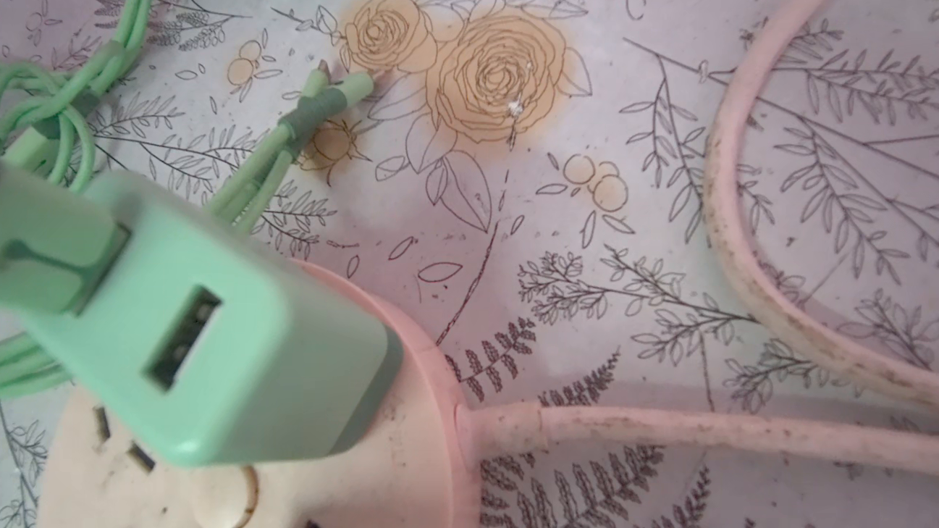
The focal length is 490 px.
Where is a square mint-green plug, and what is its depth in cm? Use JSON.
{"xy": [241, 368], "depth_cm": 6.6}
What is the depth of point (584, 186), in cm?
13.2
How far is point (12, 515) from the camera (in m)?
0.150
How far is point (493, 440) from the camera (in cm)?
12.2
